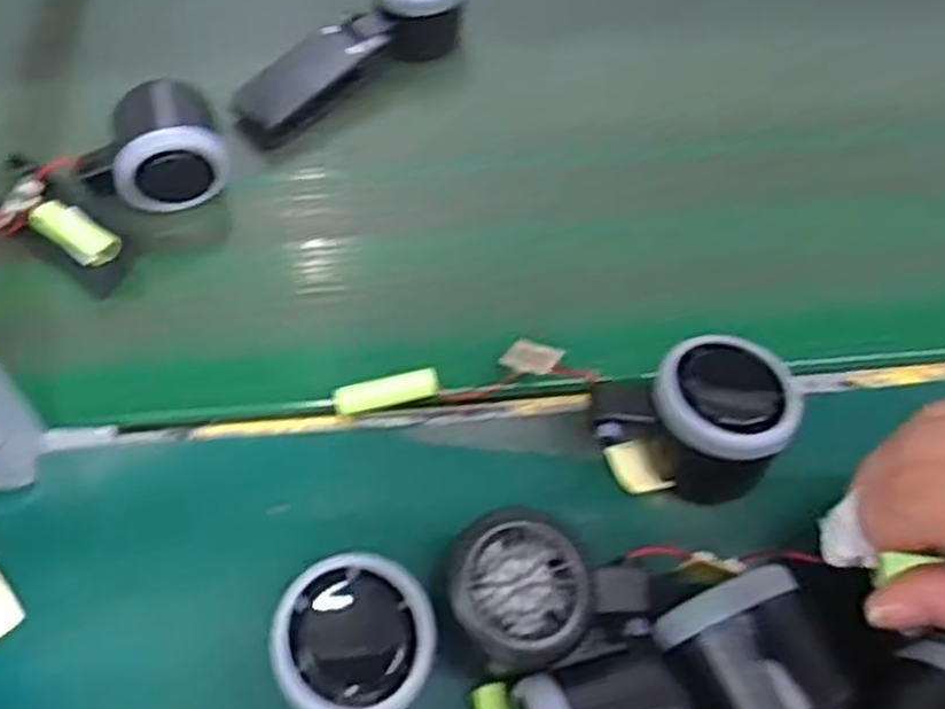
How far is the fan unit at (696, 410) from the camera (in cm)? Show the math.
Opposite edges: (589, 416), (803, 416)
Actual span ≈ 9.6 cm
Apparent span = 803 - 589 = 214 px
Focal length ≈ 910 px
Distance = focal length × actual span / apparent span = 910 × 9.6 / 214 = 40.8 cm
